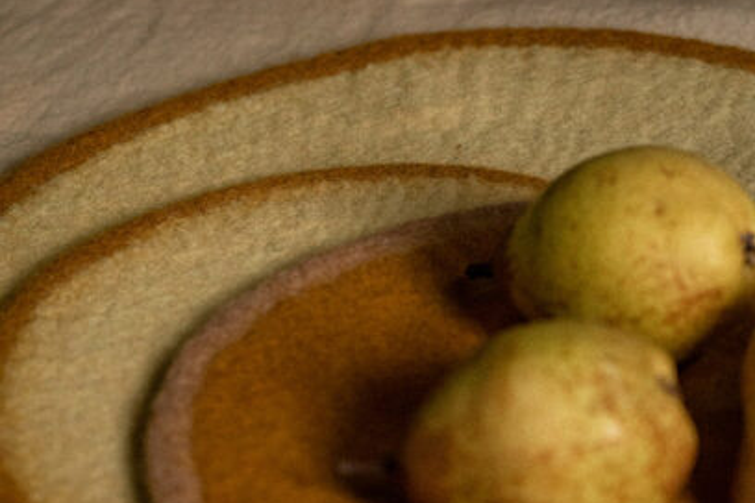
How far are the surface at column 304, row 448 and the green pear at pixel column 552, row 437 from each other, in cm? Round it. 9 centimeters
Estimate the distance from the camera to the green pear at pixel column 552, row 437. (in cm) Round it. 72 centimeters
Along the viewing direction, how far away is the surface at column 24, row 435, in cm? Round it. 80 centimeters
Kindly provide the distance between the surface at column 308, row 415 and the surface at column 515, row 355. (in cm) Round it. 9 centimeters
Please tell me the depth of the surface at column 308, row 415 as seen from the camera. (in cm) Round it. 79 centimeters
Say the depth of the surface at column 304, row 448. (in cm) Round it. 78 centimeters
Camera-to-surface at column 515, row 355 range, in cm? Round it. 73 centimeters
